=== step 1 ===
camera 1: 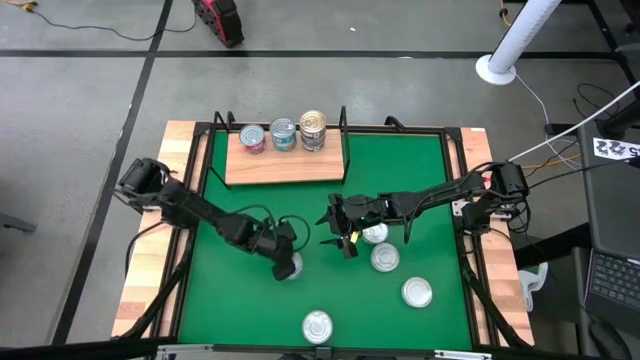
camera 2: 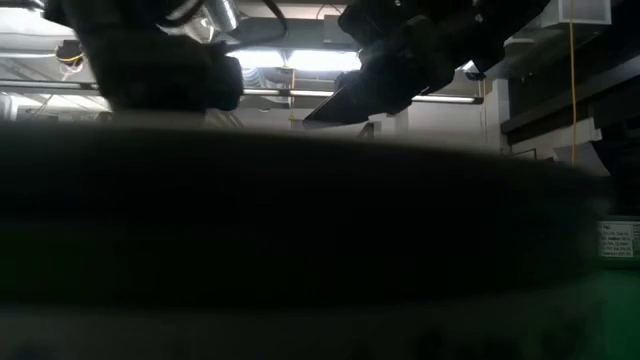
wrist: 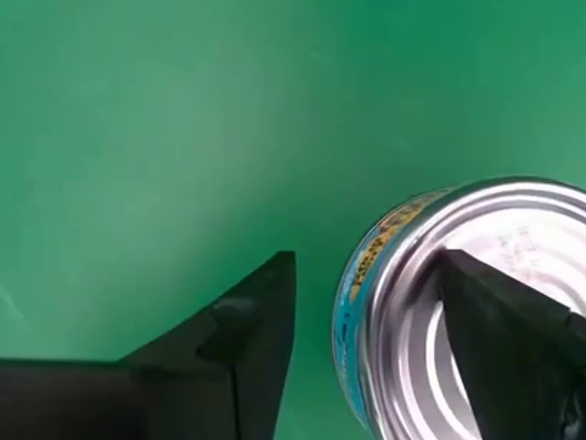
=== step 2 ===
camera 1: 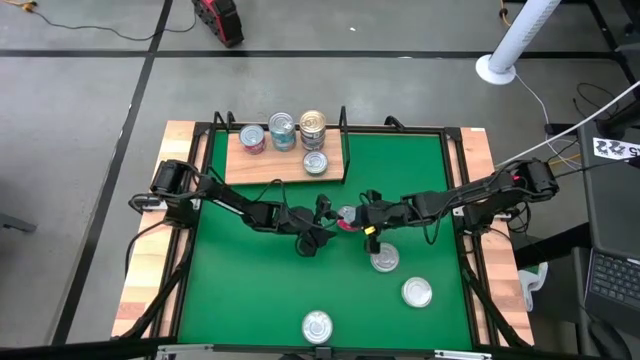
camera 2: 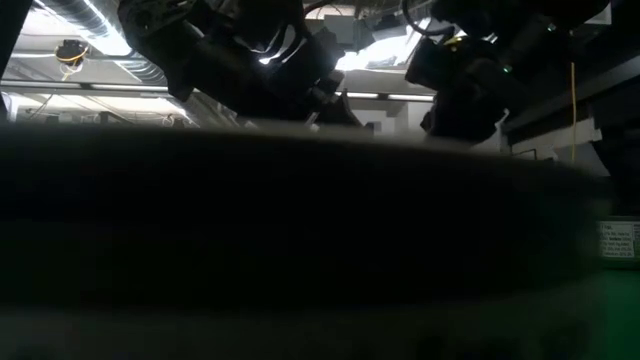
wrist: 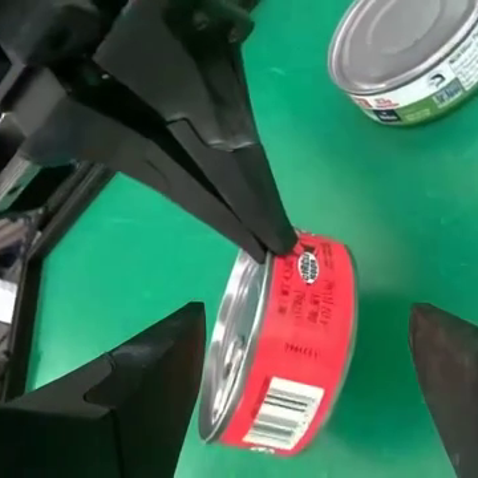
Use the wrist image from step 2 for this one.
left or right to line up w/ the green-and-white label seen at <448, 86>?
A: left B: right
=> B: right
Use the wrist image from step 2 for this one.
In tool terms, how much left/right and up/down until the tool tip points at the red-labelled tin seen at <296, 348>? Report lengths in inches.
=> left: 0.1 inches / down: 0.6 inches
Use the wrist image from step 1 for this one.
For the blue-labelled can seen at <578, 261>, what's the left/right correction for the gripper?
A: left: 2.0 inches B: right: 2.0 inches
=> B: right: 2.0 inches
